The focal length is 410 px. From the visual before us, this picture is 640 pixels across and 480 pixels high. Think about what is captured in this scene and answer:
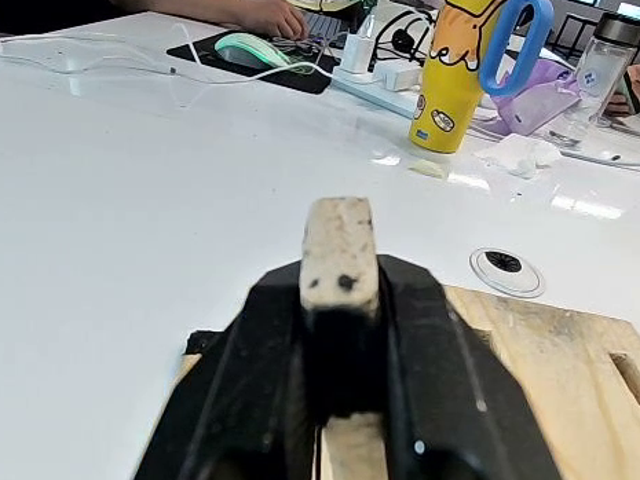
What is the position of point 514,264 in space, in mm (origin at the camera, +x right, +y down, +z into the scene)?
(144, 18, 302)

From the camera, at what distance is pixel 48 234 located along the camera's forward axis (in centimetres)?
24.6

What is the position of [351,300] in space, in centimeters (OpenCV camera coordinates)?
(0.5, 1.0, 6.5)

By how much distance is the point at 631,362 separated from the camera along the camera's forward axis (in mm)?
204

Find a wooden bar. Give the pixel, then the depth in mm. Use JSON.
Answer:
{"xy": [337, 241], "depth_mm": 75}

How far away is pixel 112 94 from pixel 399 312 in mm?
432

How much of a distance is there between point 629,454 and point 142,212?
28.6 centimetres

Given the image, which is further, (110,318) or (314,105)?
(314,105)

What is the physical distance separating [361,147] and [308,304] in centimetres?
37.6

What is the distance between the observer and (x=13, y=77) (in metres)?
0.401

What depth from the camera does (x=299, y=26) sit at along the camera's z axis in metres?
0.748

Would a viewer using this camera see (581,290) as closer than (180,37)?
Yes

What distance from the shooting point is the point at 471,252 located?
0.306m

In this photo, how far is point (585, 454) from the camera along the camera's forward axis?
16.1cm

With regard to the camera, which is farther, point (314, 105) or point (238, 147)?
point (314, 105)

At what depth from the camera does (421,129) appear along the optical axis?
0.447 m

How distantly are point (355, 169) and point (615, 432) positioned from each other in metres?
0.275

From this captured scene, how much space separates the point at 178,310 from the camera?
0.719ft
